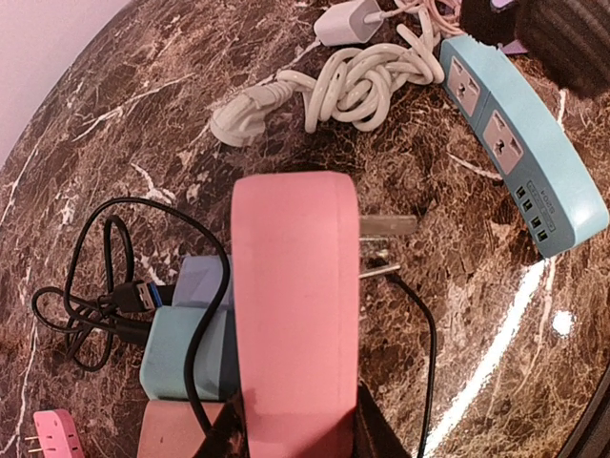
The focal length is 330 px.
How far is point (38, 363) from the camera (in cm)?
24.3
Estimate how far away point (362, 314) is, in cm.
19.2
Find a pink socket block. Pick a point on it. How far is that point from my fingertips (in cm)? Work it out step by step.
Where the fingertips would meet: pixel (304, 403), depth ≈ 9.2 cm
Pink socket block: pixel (295, 221), depth ≈ 7.5 cm
Forward = object depth − fingertip depth = 7.5 − 9.2 = -1.7 cm
Right of the fingertips ≈ -0.3 cm
Down from the fingertips ≈ -5.6 cm
Total distance = √(forward² + right² + down²) = √((-1.7)² + (-0.3)² + (-5.6)²) = 5.9 cm
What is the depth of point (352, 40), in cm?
22.5
